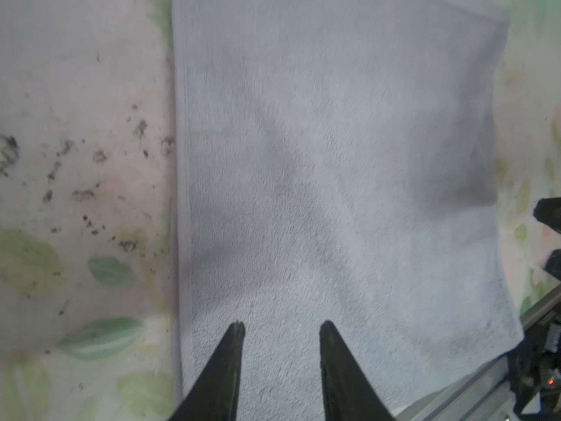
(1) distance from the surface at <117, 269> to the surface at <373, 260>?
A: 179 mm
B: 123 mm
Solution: A
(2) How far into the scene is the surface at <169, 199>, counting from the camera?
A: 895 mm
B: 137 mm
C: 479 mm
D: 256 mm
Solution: B
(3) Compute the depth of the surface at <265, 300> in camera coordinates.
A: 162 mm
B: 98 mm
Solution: A
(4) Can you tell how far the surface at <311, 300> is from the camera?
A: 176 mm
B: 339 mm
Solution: A
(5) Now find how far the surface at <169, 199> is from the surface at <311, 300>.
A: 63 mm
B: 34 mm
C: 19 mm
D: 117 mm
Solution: D
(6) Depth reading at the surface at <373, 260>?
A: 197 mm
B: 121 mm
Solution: A
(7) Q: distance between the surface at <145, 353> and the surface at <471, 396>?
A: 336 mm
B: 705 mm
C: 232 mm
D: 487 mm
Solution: A
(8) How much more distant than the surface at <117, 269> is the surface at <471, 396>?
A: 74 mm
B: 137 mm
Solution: B
